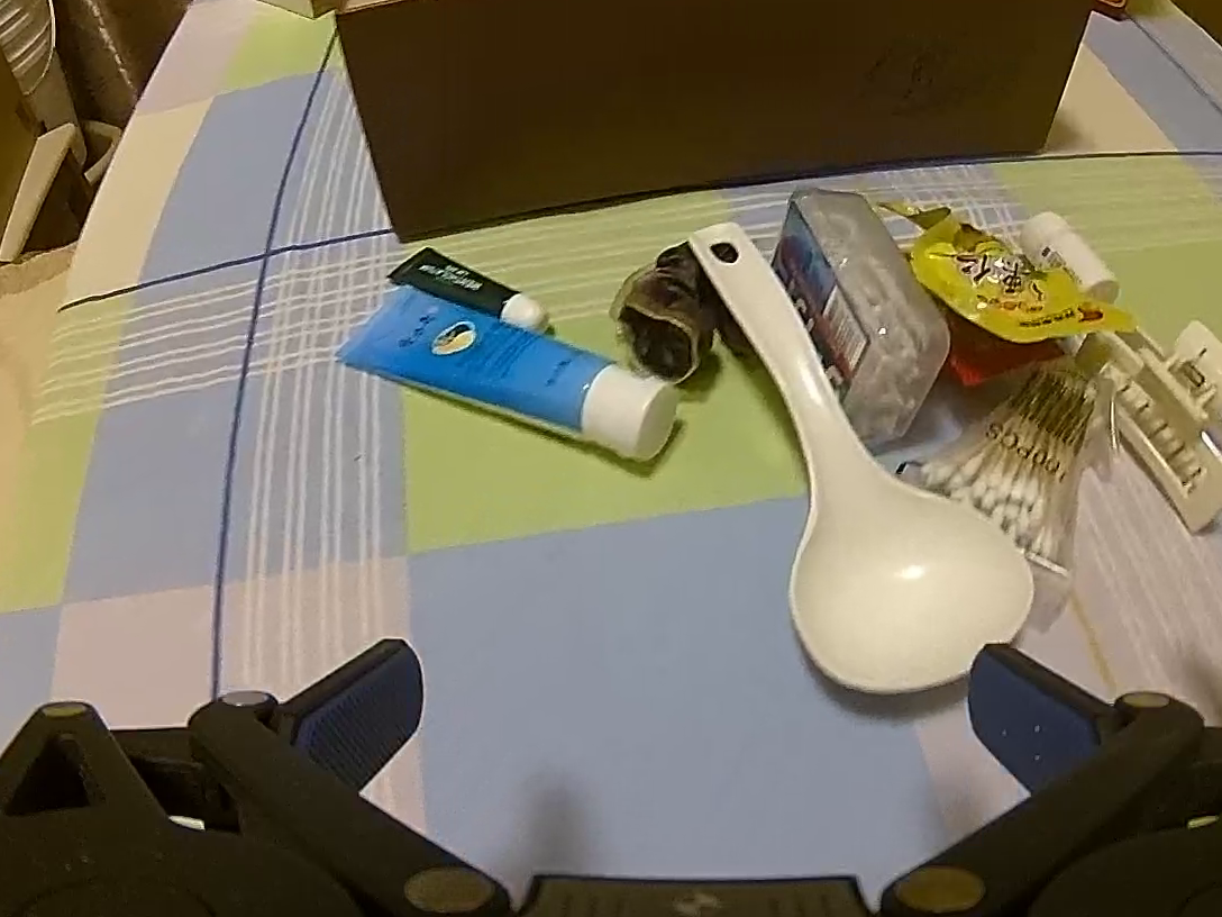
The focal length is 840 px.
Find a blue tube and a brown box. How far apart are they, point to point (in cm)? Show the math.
Blue tube: pixel (428, 342), depth ≈ 31.1 cm
Brown box: pixel (634, 8), depth ≈ 29.2 cm
Difference in the image plane ≈ 15.1 cm
Depth difference = 31.1 − 29.2 = 1.9 cm
Straight-line distance = √(difference in the image plane² + depth difference²) = √(15.1² + 1.9²) = 15.2 cm
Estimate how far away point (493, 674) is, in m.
0.246
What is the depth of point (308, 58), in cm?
45.7
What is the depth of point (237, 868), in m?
0.056
